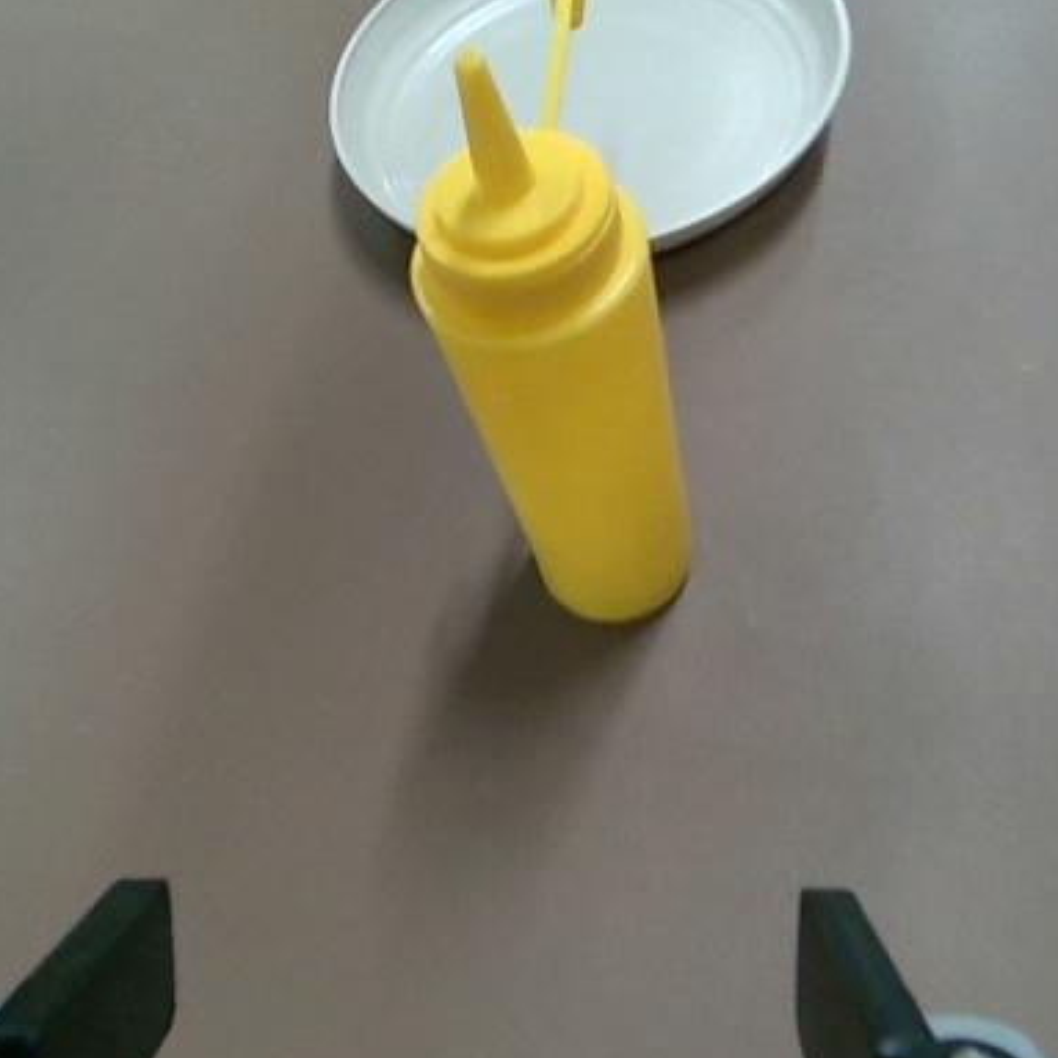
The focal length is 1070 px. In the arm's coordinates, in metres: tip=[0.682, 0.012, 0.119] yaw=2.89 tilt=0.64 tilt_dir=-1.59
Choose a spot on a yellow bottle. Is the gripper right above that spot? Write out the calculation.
Yellow bottle: pixel (531, 266)
Going straight down, the gripper lands at: (597, 979)
Error right in the picture ~ 0.011 m (measured in the arm's xy plane; from this camera angle, the point appears left of the landing spot)
Error up in the picture ~ 0.107 m
Picture right, in the arm's axes = (cos(yaw), sin(yaw)) = (cos(2.89), sin(2.89)) = (-0.969, 0.249)
Picture up, in the arm's axes = (-sin(yaw), cos(yaw)) = (-0.249, -0.969)
Move = error right * picture right + error up * picture up = 0.011 * (-0.969, 0.249) + 0.107 * (-0.249, -0.969) = (-0.037, -0.101) m
New position = tip + move = (0.682, 0.012) + (-0.037, -0.101) = (0.645, -0.089) m
Distance to move = sqrt((-0.037)**2 + (-0.101)**2) = 0.108 m
Lined up (within 0.02 m)? 0.108 >= 0.02, so no
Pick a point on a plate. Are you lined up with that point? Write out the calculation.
Plate: pixel (714, 40)
Going straight down, the gripper lands at: (597, 979)
Error right in the picture ~ 0.057 m
Error up in the picture ~ 0.342 m
Picture right, in the arm's axes = (cos(yaw), sin(yaw)) = (cos(2.89), sin(2.89)) = (-0.969, 0.249)
Picture up, in the arm's axes = (-sin(yaw), cos(yaw)) = (-0.249, -0.969)
Move = error right * picture right + error up * picture up = 0.057 * (-0.969, 0.249) + 0.342 * (-0.249, -0.969) = (-0.140, -0.317) m
New position = tip + move = (0.682, 0.012) + (-0.140, -0.317) = (0.542, -0.305) m
Distance to move = sqrt((-0.140)**2 + (-0.317)**2) = 0.347 m
Lined up (within 0.02 m)? 0.347 >= 0.02, so no
